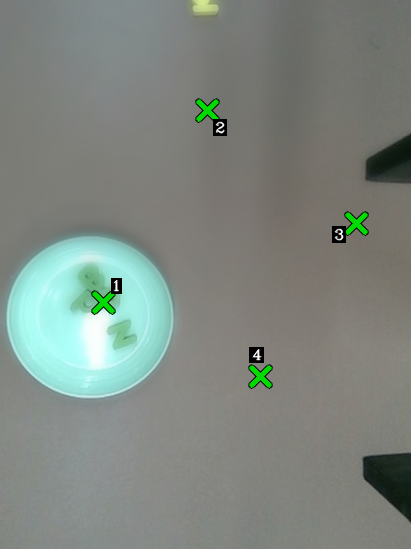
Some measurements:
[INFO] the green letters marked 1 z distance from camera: 0.587 meters
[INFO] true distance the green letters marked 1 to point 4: 0.231 meters
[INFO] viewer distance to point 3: 0.633 meters
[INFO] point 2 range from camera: 0.603 meters
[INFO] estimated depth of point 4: 0.622 meters
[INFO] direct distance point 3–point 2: 0.251 meters
